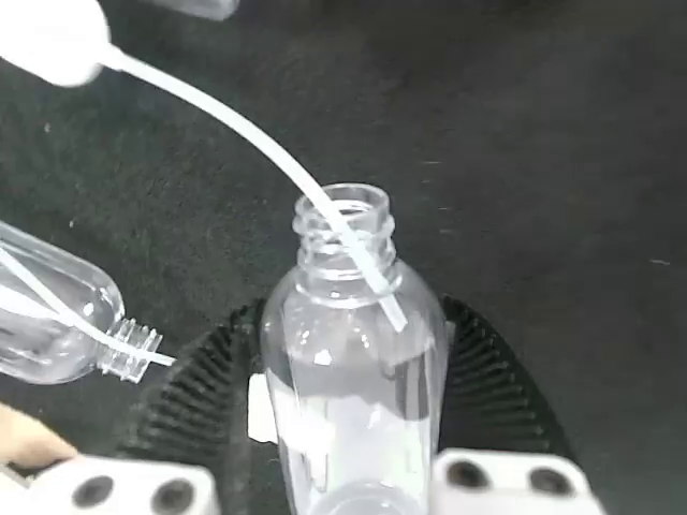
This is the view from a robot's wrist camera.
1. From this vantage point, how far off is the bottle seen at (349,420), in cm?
The camera is 11.5 centimetres from the bottle seen at (349,420).
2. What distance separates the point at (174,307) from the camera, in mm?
176 millimetres from the camera.
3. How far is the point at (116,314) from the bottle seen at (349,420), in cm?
That's roughly 9.4 centimetres.
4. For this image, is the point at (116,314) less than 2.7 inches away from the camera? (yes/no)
No.
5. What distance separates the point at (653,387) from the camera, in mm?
190 millimetres or so.
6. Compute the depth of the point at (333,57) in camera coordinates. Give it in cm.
The depth is 14.0 centimetres.
